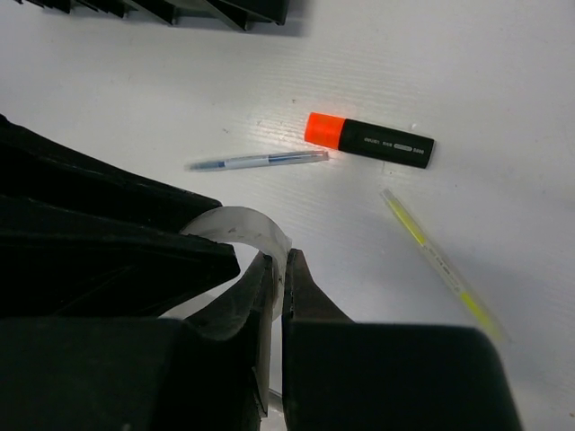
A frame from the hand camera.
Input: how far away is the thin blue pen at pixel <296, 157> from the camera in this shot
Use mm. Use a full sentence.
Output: The thin blue pen at pixel <296, 157> sits 322 mm from the camera.
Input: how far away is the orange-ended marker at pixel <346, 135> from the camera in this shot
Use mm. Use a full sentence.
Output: The orange-ended marker at pixel <346, 135> sits 290 mm from the camera.
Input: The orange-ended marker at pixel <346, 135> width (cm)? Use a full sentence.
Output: The orange-ended marker at pixel <346, 135> is roughly 2.5 cm across.
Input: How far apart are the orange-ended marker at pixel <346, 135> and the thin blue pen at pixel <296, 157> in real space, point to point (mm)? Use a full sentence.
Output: The 3D distance between the orange-ended marker at pixel <346, 135> and the thin blue pen at pixel <296, 157> comes to 53 mm.
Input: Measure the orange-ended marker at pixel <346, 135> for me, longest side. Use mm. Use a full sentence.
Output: The actual length of the orange-ended marker at pixel <346, 135> is close to 104 mm.
